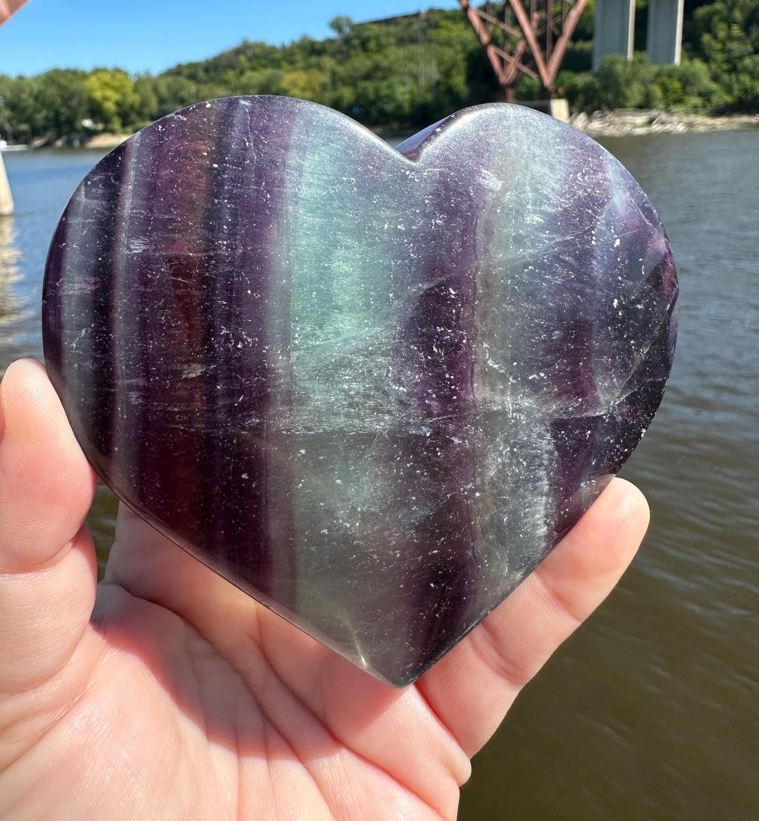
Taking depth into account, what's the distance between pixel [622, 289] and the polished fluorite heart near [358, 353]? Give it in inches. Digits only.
2.2
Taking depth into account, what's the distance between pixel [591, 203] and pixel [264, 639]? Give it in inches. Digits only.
4.4
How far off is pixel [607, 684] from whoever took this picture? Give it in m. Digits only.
0.267
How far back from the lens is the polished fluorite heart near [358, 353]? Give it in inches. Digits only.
7.6
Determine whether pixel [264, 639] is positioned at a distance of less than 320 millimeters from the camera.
Yes
